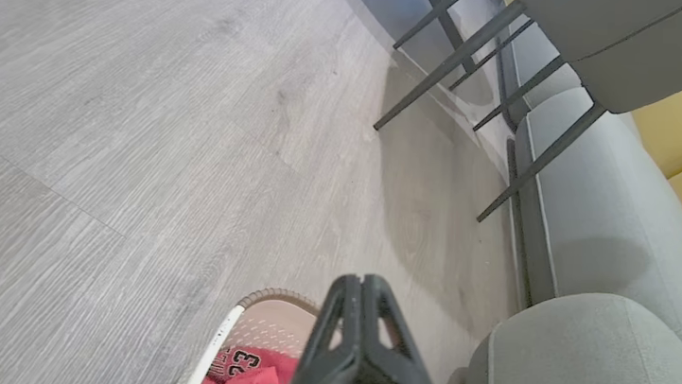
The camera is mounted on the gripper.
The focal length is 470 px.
From the camera's viewpoint, the farther of the point at (x=253, y=217) and the point at (x=612, y=108) is the point at (x=612, y=108).
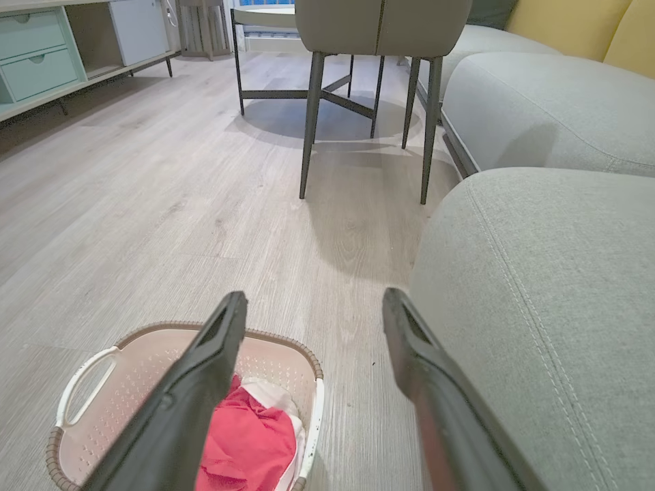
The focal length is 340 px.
From the camera's viewpoint, the farther of the point at (x=636, y=440) and the point at (x=13, y=103) is the point at (x=13, y=103).
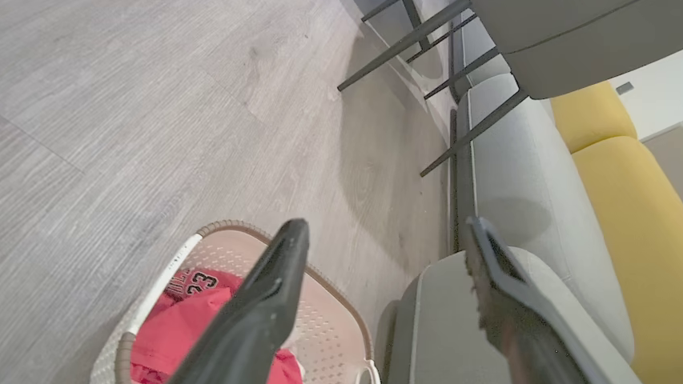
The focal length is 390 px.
From the camera's viewpoint, the farther of the point at (x=122, y=58) and the point at (x=473, y=114) is the point at (x=473, y=114).
